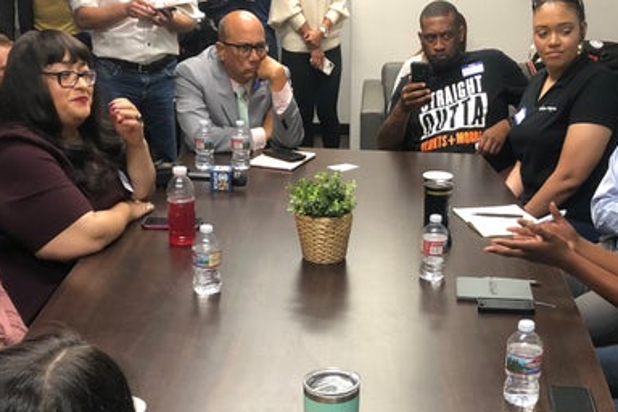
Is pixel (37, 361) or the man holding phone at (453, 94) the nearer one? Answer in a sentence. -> Between pixel (37, 361) and the man holding phone at (453, 94), the one more in the foreground is pixel (37, 361).
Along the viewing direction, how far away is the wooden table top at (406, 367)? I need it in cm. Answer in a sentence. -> Looking through the camera, the wooden table top at (406, 367) is about 236.9 cm away.
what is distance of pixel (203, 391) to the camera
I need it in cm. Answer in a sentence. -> Pixel (203, 391) sits 227.2 cm from the camera.
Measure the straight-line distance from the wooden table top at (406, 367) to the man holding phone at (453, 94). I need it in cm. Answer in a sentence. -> The distance separating the wooden table top at (406, 367) and the man holding phone at (453, 94) is roughly 224.0 cm.
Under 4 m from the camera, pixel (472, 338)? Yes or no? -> yes
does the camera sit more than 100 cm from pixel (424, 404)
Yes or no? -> yes
